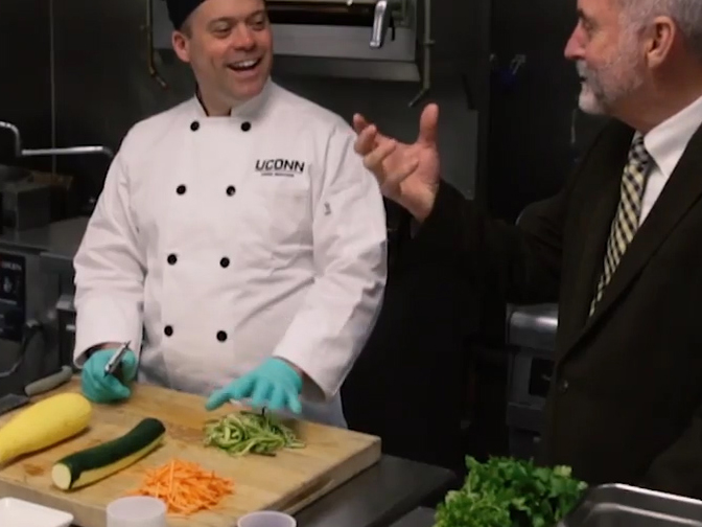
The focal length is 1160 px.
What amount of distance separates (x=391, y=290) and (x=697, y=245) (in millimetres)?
1295

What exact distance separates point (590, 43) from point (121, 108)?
2197 mm

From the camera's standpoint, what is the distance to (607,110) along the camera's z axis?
59.2 inches

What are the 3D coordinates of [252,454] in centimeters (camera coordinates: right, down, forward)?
(-13, 24, 150)

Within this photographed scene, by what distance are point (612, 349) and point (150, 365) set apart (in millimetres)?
805

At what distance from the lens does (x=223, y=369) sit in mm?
1889

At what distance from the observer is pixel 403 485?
1482mm

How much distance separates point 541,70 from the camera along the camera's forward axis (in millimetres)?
2822

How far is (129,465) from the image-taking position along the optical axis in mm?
1448

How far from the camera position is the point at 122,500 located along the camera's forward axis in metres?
1.25

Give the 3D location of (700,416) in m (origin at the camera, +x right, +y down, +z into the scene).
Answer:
(0.40, 0.18, 1.33)

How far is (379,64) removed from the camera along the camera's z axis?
2.82 metres

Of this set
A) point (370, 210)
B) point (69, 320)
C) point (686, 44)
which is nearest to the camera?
point (686, 44)

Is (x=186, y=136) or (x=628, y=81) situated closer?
(x=628, y=81)

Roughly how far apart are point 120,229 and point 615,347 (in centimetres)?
89

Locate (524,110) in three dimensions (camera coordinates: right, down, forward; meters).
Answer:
(0.43, -0.38, 2.85)

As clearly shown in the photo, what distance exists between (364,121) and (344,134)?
370mm

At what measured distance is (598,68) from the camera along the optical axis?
1.47 metres

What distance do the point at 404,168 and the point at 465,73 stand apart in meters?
1.30

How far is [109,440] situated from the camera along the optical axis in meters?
1.53

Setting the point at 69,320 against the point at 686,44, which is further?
the point at 69,320

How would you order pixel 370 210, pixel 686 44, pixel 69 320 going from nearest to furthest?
pixel 686 44, pixel 370 210, pixel 69 320

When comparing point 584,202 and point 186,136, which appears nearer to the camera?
point 584,202
